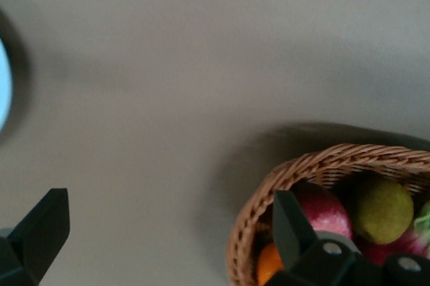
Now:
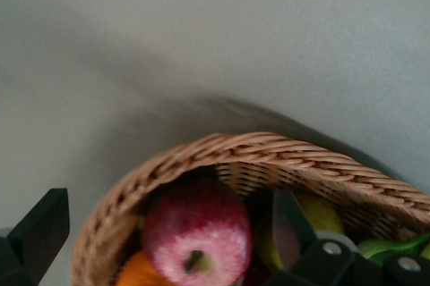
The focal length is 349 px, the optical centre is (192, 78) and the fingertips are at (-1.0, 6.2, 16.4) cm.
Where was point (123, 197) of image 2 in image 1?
[253, 211]
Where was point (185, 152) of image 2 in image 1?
[289, 171]
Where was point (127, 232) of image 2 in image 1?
[253, 236]
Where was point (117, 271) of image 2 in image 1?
[253, 264]
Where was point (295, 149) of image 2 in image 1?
[362, 151]
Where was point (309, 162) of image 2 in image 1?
[374, 157]
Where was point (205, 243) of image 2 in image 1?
[321, 229]
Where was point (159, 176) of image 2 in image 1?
[275, 192]
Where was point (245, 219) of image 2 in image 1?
[341, 205]
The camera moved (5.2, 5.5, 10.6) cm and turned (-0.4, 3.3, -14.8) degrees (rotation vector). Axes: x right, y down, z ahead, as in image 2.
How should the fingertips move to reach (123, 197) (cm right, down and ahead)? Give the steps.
Same point in image 1: (253, 211)
Lens distortion: small
Corrected for the turn = (253, 211) rotated by (0.4, -3.3, 14.8) degrees = (197, 216)
Parallax in x = 197 − 123 = 74 px
Pixels from centre = 197 − 192 = 5 px
Depth = (focal length × move right − pixels from centre × move ahead) / parallax = (349 × 5.2 − 5 × 10.6) / 74 = (1814.8 − 53) / 74 = 1761.8 / 74 = 23.8 cm
Right of the camera = (x − centre x) × depth / focal length = (123 − 192) × 23.8 / 349 = -4.7 cm
Down from the camera = (y − centre y) × depth / focal length = (197 − 78) × 23.8 / 349 = 8.1 cm
From the fingertips = (right, down, depth) − fingertips = (-4.7, 8.1, 23.8) − (-1.0, 6.2, 16.4) = (-3.7, 1.9, 7.4) cm
If I closed now, would that point be between the fingertips? no
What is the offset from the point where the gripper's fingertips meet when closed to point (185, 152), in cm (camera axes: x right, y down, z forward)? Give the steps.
Same point in image 1: (289, 171)
Lens distortion: small
Corrected for the turn = (289, 171) rotated by (0.4, -3.3, 14.8) degrees = (242, 186)
Parallax in x = 242 − 185 = 57 px
Pixels from centre = 242 − 192 = 50 px
Depth = (focal length × move right − pixels from centre × move ahead) / parallax = (349 × 5.2 − 50 × 10.6) / 57 = (1814.8 − 530) / 57 = 1284.8 / 57 = 22.5 cm
Right of the camera = (x − centre x) × depth / focal length = (185 − 192) × 22.5 / 349 = -0.5 cm
Down from the camera = (y − centre y) × depth / focal length = (152 − 78) × 22.5 / 349 = 4.8 cm
From the fingertips = (right, down, depth) − fingertips = (-0.5, 4.8, 22.5) − (-1.0, 6.2, 16.4) = (0.5, -1.4, 6.1) cm
If I closed now, would that point be between the fingertips? no
